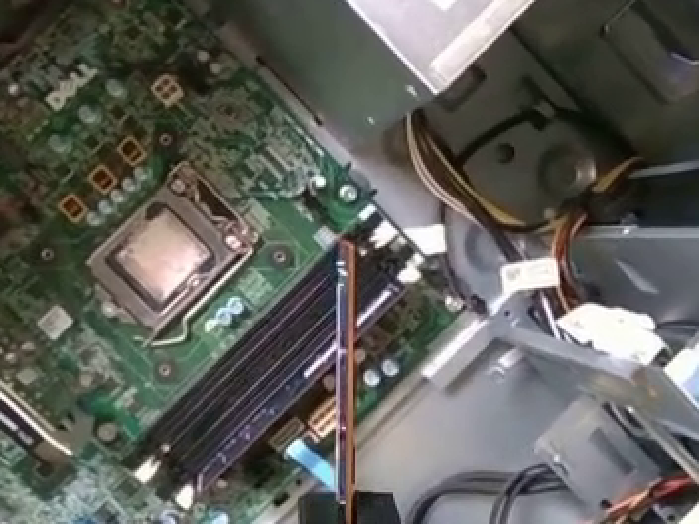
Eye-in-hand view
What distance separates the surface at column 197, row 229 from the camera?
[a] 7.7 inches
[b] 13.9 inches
b
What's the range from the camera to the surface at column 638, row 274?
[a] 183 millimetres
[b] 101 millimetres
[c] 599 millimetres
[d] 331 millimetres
d
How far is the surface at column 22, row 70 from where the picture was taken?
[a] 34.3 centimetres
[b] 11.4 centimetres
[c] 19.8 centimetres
a
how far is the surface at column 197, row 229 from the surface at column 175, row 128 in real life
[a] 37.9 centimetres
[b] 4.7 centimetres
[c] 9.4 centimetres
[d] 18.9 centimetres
b
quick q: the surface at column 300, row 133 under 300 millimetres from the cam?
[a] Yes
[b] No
b
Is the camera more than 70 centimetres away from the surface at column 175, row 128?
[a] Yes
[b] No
b
